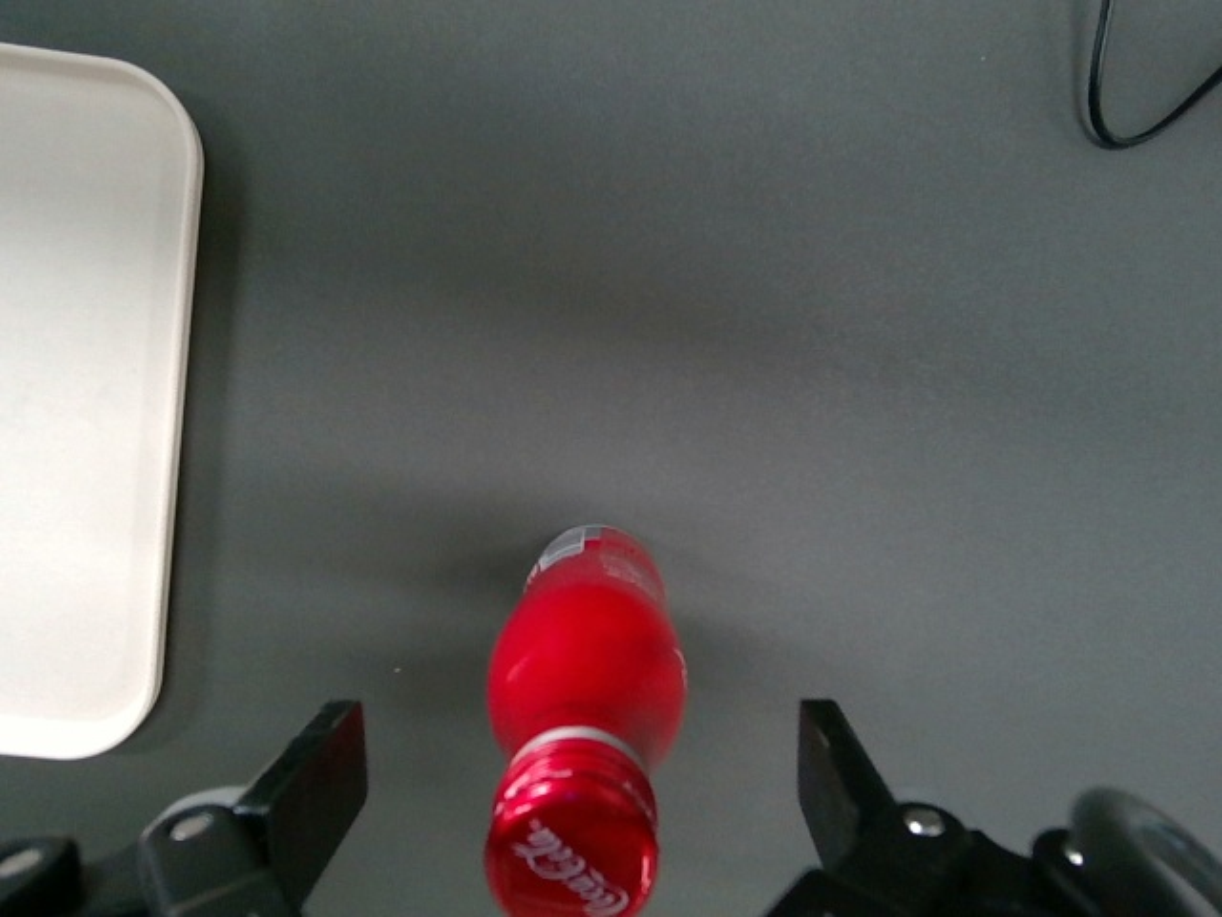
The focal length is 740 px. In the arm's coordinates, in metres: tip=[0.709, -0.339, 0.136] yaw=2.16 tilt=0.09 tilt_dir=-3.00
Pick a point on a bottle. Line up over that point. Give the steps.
Bottle: at (583, 660)
Where the gripper would land: (573, 712)
Offset right in the picture ≈ 0.003 m
Offset up in the picture ≈ 0.009 m
Picture right, in the arm's axes = (cos(yaw), sin(yaw)) = (cos(2.16), sin(2.16)) = (-0.556, 0.831)
Picture up, in the arm's axes = (-sin(yaw), cos(yaw)) = (-0.831, -0.556)
Move = offset right × picture right + offset up × picture up = 0.003 × (-0.556, 0.831) + 0.009 × (-0.831, -0.556) = (-0.009, -0.003) m
New position = tip + move = (0.709, -0.339) + (-0.009, -0.003) = (0.700, -0.342) m
Distance to move = √((-0.009)² + (-0.003)²) = 0.009 m
Lined up to begin with (within 0.02 m)? 0.009 < 0.02, so yes
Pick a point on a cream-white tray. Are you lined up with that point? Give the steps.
Cream-white tray: at (79, 383)
Where the gripper would land: (573, 712)
Offset right in the picture ≈ -0.190 m
Offset up in the picture ≈ 0.080 m
Picture right, in the arm's axes = (cos(yaw), sin(yaw)) = (cos(2.16), sin(2.16)) = (-0.556, 0.831)
Picture up, in the arm's axes = (-sin(yaw), cos(yaw)) = (-0.831, -0.556)
Move = offset right × picture right + offset up × picture up = -0.190 × (-0.556, 0.831) + 0.080 × (-0.831, -0.556) = (0.039, -0.202) m
New position = tip + move = (0.709, -0.339) + (0.039, -0.202) = (0.748, -0.541) m
Distance to move = √(0.039² + (-0.202)²) = 0.206 m
Lined up (within 0.02 m)? 0.206 ≥ 0.02, so no
